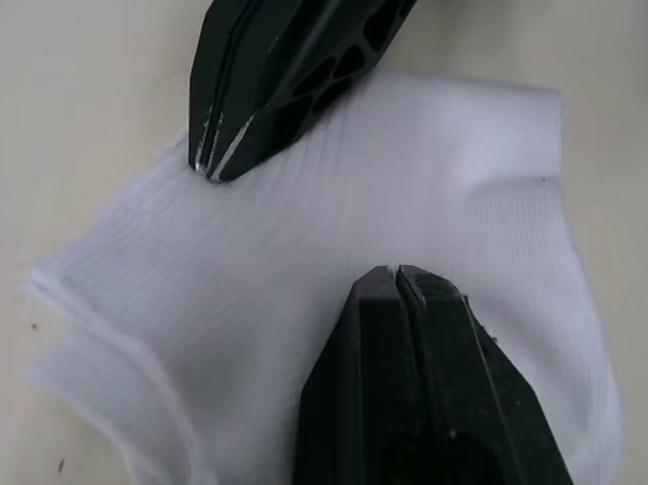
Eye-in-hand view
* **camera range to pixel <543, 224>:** 10.6 centimetres
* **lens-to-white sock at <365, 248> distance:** 10.1 centimetres
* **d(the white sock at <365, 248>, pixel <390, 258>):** 0.6 centimetres
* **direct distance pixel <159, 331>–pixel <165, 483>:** 2.2 centimetres
